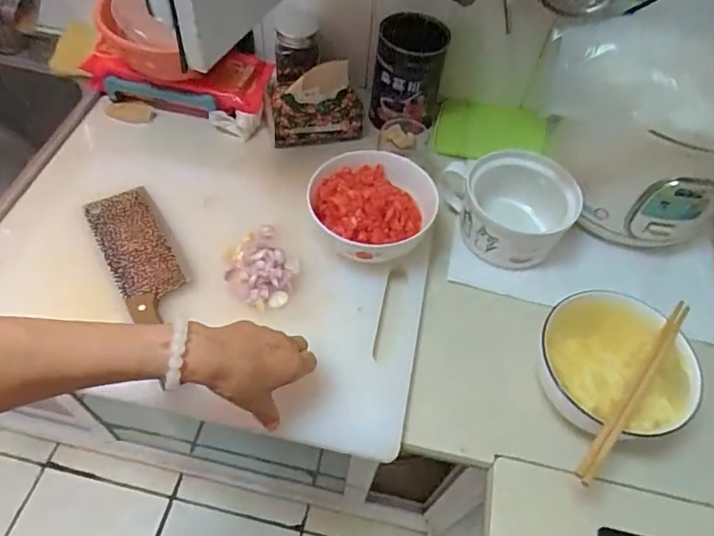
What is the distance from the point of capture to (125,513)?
1.142 metres

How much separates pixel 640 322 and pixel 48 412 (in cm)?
113.9

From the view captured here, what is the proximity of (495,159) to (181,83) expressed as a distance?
431 mm

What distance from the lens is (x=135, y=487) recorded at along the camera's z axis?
3.761 feet

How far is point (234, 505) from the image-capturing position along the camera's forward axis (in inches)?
44.73

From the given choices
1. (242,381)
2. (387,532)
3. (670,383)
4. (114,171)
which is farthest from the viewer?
(387,532)

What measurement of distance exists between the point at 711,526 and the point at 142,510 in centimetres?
107.8

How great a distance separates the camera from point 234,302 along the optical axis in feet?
1.862

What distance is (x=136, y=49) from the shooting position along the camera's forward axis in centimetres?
64.5

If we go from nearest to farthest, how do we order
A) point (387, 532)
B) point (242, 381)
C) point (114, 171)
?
point (242, 381) → point (114, 171) → point (387, 532)

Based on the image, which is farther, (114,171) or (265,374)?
(114,171)

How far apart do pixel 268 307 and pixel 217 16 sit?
0.490 metres

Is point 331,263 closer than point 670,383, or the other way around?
point 670,383

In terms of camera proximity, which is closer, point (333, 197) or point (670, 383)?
point (670, 383)

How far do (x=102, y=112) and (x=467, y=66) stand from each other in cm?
53.3

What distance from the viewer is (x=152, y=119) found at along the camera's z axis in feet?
2.498

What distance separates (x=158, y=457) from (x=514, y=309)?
88.2 centimetres

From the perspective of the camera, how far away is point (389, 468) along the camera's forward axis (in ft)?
3.340

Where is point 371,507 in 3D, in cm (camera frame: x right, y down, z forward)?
(2.9, 49.7, 107.7)

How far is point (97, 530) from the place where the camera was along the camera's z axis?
1.139m

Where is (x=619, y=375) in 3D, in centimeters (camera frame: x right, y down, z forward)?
(25.6, 10.4, 50.5)

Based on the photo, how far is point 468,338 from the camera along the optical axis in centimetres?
60.4

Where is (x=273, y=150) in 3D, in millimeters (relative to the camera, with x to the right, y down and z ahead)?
(-121, -170, 753)
